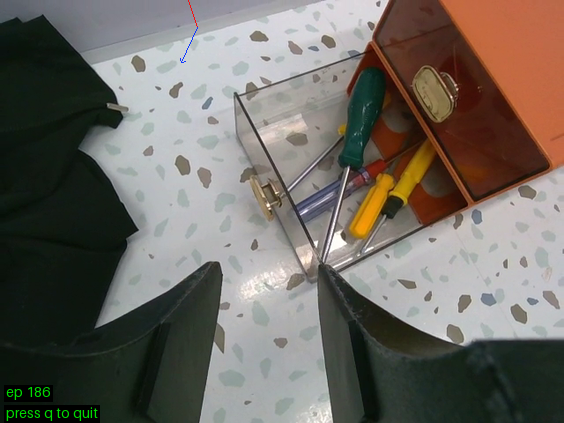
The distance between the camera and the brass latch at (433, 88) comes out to 9.2 inches.
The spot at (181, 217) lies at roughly 11.9 inches from the camera.
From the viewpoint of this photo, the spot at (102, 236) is 10.3 inches away.
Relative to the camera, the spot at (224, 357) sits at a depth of 10.9 inches.
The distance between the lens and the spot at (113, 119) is 12.2 inches.
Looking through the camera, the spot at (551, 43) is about 8.8 inches away.
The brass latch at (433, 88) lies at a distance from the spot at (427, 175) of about 5.0 inches.
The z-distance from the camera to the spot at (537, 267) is 13.3 inches.
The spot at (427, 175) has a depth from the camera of 13.6 inches.
